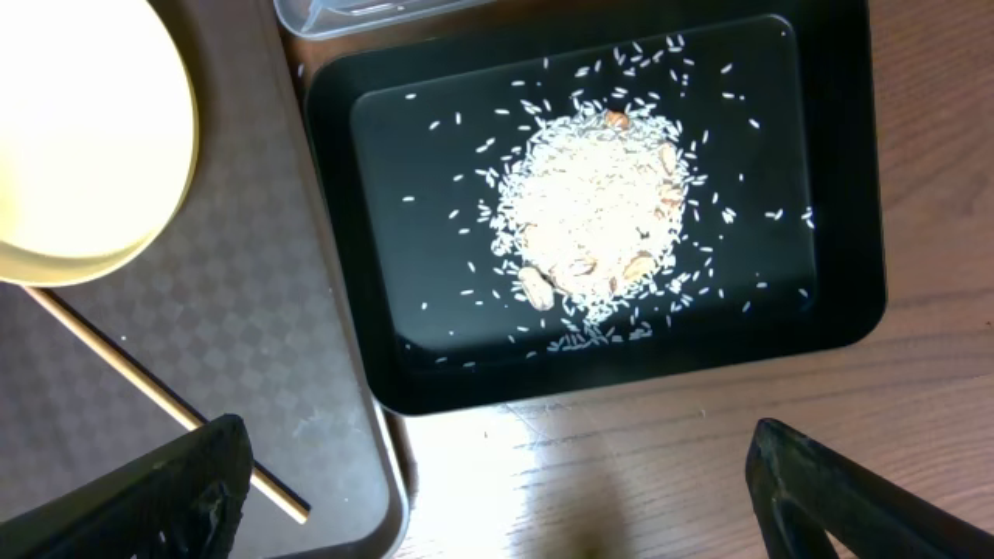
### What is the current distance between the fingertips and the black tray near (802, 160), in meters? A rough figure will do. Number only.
0.27

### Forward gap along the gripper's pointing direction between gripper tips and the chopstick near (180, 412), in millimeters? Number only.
175

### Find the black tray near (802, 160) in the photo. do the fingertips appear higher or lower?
lower

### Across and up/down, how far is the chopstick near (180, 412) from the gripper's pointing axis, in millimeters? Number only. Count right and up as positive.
(-195, -134)

